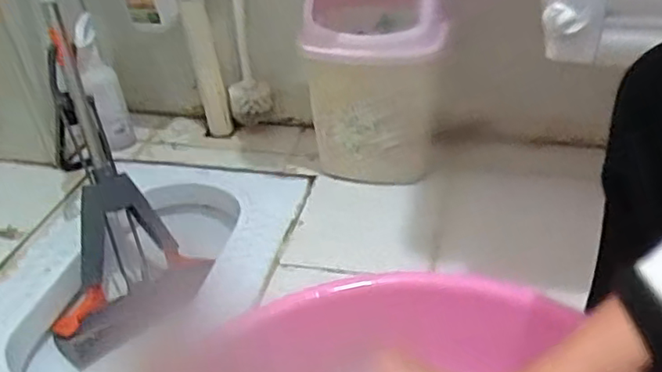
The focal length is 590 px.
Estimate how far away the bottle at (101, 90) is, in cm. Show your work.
Endpoints: (76, 21), (131, 147)
True size: about 24.2 cm
Size in the image = sqrt((131 - 76)^2 + (147 - 21)^2) = 137 px
Depth = focal length * true size / size in the image = 590 * 24.2 / 137 = 104.2 cm
